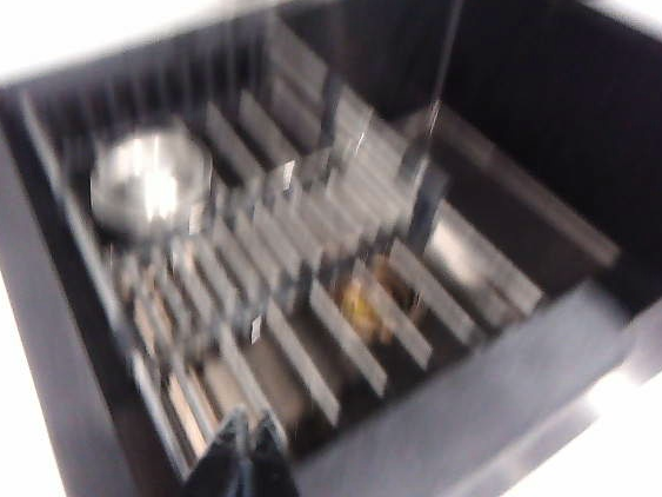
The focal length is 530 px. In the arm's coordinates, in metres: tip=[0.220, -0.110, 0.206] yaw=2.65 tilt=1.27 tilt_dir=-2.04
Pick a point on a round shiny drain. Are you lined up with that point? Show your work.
Round shiny drain: at (152, 181)
Going straight down, the gripper lands: below the picture
Error right in the picture ≈ -0.114 m
Error up in the picture ≈ 0.243 m
Picture right, in the arm's axes = (cos(yaw), sin(yaw)) = (cos(2.65), sin(2.65)) = (-0.882, 0.472)
Picture up, in the arm's axes = (-sin(yaw), cos(yaw)) = (-0.472, -0.882)
Move = error right × picture right + error up × picture up = -0.114 × (-0.882, 0.472) + 0.243 × (-0.472, -0.882) = (-0.014, -0.268) m
Goal = tip + move = (0.220, -0.110) + (-0.014, -0.268) = (0.206, -0.378) m
Distance to move = √((-0.014)² + (-0.268)²) = 0.268 m
Lined up (within 0.02 m)? 0.268 ≥ 0.02, so no
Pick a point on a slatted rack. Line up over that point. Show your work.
Slatted rack: at (305, 273)
Going straight down, the gripper lands: below the picture
Error right in the picture ≈ -0.006 m
Error up in the picture ≈ 0.176 m
Picture right, in the arm's axes = (cos(yaw), sin(yaw)) = (cos(2.65), sin(2.65)) = (-0.882, 0.472)
Picture up, in the arm's axes = (-sin(yaw), cos(yaw)) = (-0.472, -0.882)
Move = error right × picture right + error up × picture up = -0.006 × (-0.882, 0.472) + 0.176 × (-0.472, -0.882) = (-0.078, -0.158) m
Goal = tip + move = (0.220, -0.110) + (-0.078, -0.158) = (0.142, -0.268) m
Distance to move = √((-0.078)² + (-0.158)²) = 0.176 m
Lined up before moving (within 0.02 m)? 0.176 ≥ 0.02, so no
